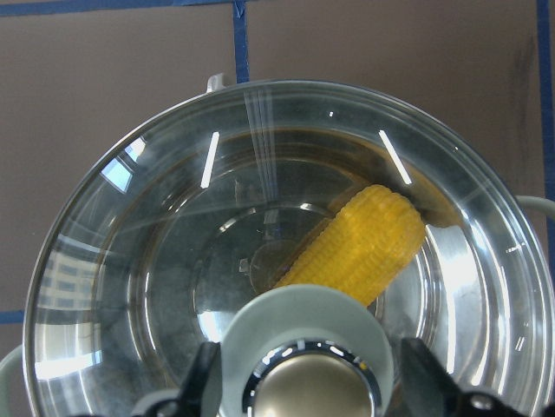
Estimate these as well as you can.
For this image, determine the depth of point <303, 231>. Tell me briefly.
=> Estimated at 28.3 cm.
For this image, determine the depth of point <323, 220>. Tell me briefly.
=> Estimated at 28.0 cm.
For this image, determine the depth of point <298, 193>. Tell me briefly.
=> Estimated at 26.7 cm.
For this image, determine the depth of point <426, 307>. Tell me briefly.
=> Estimated at 25.9 cm.
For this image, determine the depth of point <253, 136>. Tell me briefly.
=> Estimated at 21.5 cm.
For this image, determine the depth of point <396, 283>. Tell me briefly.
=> Estimated at 27.1 cm.
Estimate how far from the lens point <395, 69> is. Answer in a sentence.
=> The depth is 31.6 cm.
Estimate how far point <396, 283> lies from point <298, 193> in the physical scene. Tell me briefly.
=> Looks like 9.0 cm.
